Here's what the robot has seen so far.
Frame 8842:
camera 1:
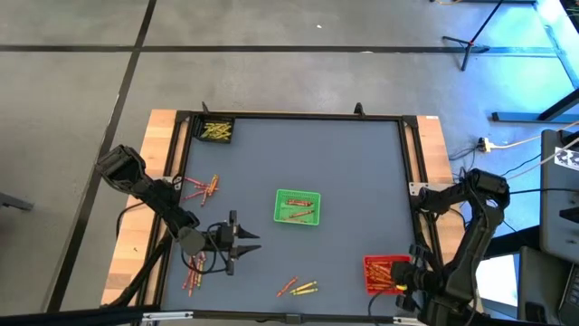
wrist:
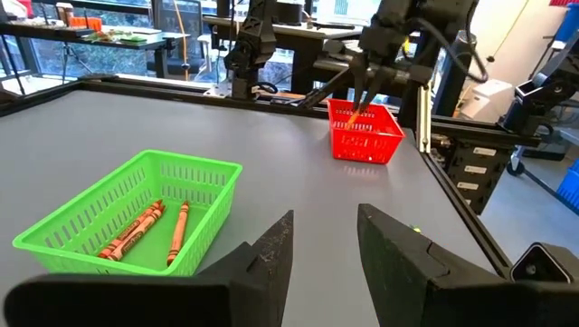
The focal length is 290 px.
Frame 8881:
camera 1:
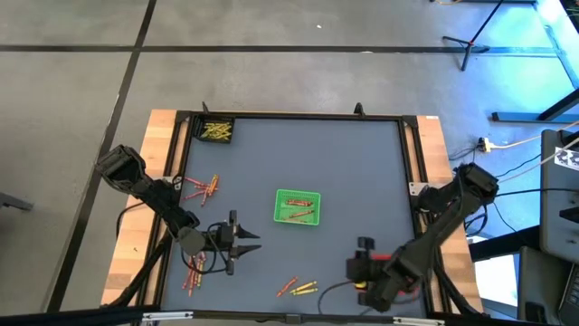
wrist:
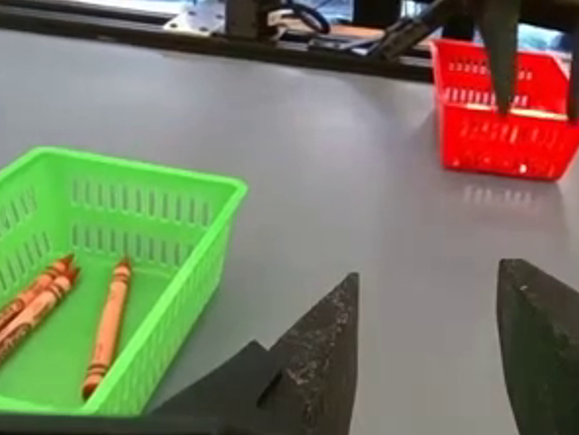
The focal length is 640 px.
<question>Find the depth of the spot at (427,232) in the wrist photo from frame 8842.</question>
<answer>336 millimeters</answer>
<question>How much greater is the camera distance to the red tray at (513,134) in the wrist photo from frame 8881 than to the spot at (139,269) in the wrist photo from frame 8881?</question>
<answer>93 millimeters</answer>
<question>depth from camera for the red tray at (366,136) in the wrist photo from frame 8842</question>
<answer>439 millimeters</answer>
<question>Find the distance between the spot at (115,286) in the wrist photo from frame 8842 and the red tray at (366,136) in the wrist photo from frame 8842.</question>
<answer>429 millimeters</answer>
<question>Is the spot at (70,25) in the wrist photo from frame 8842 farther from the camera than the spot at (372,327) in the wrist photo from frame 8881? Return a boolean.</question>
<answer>True</answer>
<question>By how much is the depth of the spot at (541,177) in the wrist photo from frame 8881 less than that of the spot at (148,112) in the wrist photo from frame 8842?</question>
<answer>111 millimeters</answer>
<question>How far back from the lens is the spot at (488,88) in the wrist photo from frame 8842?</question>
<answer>2700 millimeters</answer>
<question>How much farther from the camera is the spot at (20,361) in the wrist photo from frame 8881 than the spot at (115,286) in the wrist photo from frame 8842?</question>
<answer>249 millimeters</answer>
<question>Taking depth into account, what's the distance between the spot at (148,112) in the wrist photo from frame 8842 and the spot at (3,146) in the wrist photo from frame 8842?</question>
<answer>215 millimeters</answer>
